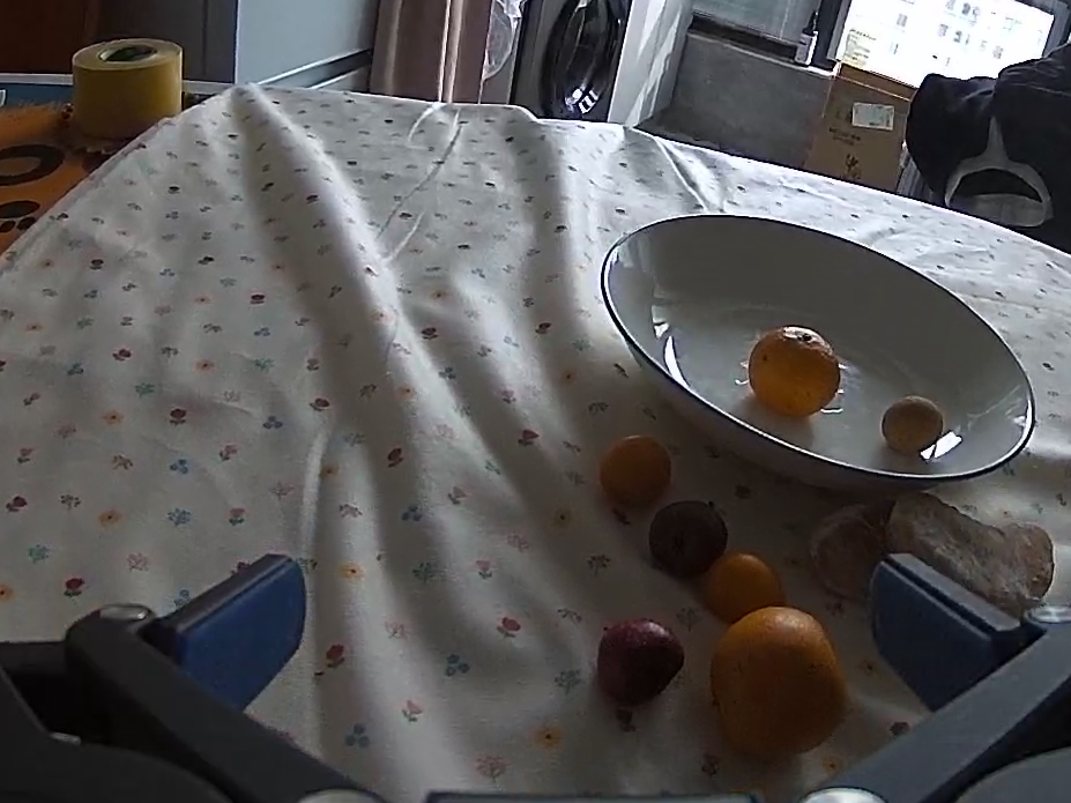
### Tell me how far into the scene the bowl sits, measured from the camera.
16.4 inches

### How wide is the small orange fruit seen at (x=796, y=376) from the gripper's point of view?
1.5 inches

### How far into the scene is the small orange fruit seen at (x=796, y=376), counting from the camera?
13.8 inches

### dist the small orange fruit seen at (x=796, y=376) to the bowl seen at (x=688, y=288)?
3.4 inches

